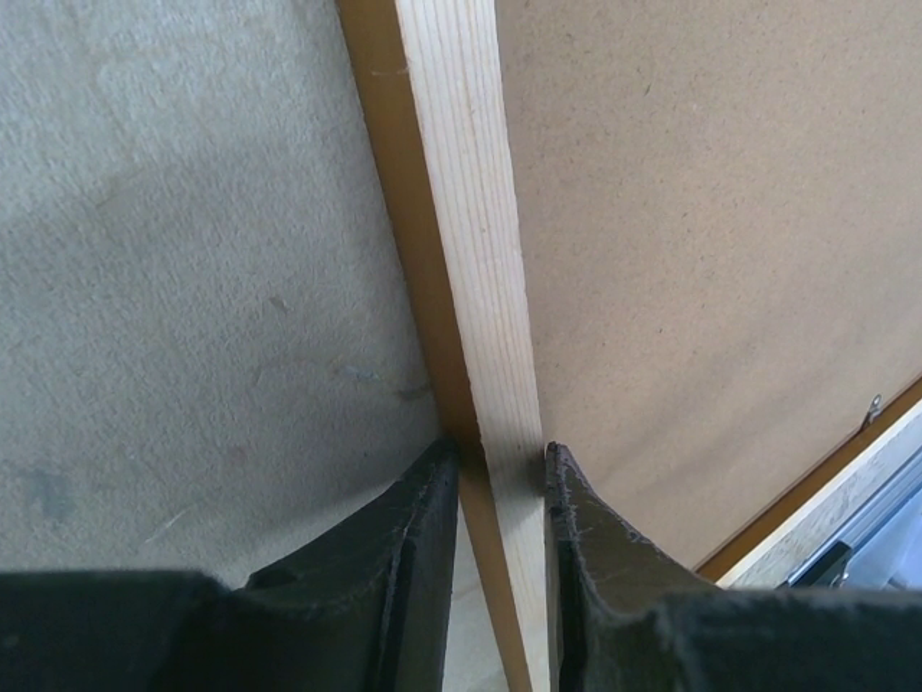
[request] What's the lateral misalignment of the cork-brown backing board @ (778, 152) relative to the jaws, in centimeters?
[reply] right 7
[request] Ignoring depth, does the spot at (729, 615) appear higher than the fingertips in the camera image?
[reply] no
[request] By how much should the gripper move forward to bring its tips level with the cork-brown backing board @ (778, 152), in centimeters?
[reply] 7
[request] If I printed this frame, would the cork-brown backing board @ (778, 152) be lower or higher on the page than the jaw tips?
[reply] higher
